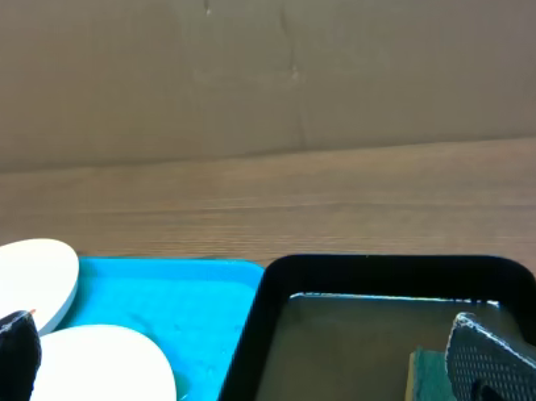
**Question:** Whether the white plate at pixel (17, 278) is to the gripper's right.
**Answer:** no

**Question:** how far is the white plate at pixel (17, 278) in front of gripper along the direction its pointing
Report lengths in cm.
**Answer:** 30.1 centimeters

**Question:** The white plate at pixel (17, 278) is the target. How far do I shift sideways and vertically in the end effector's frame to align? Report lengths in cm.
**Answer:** 24.4 centimeters left and 21.9 centimeters down

